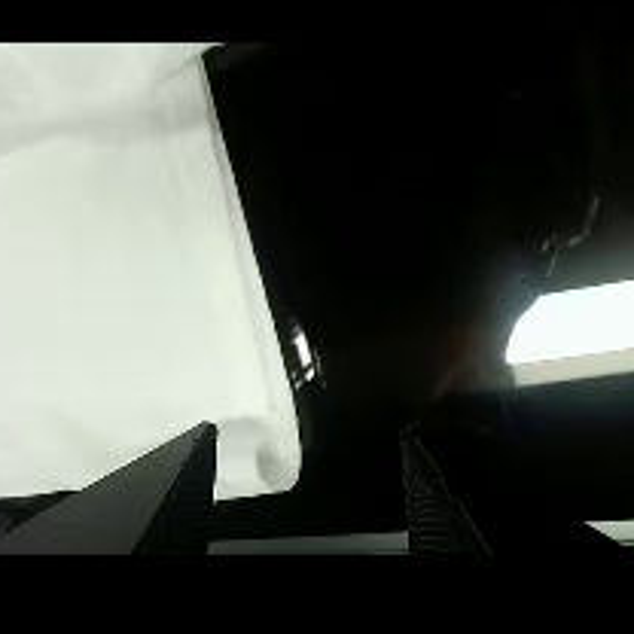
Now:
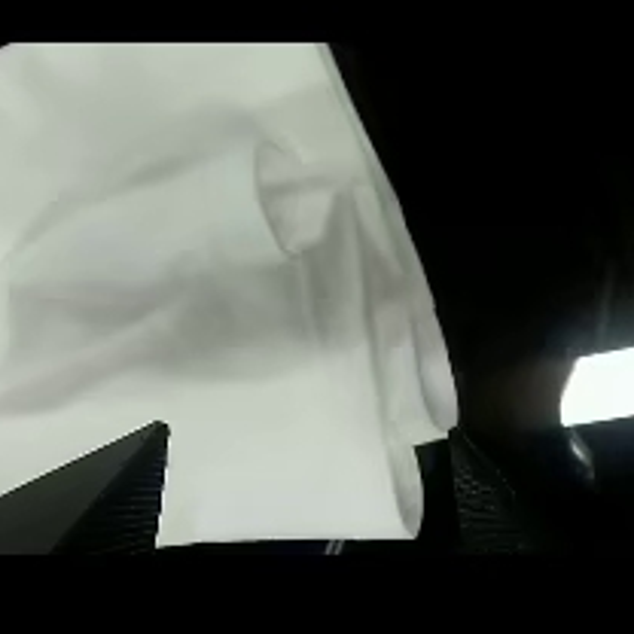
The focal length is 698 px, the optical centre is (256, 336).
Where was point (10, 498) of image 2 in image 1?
on the gripper
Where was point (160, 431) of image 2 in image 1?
on the gripper
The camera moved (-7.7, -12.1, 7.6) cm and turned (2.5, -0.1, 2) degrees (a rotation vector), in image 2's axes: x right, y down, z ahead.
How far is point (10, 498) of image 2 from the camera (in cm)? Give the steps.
In image 1: it moves with the camera, so can't triangulate
Depth ≈ 11.9 cm
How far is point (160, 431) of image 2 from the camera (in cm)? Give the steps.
In image 1: it moves with the camera, so can't triangulate
Depth ≈ 16.2 cm
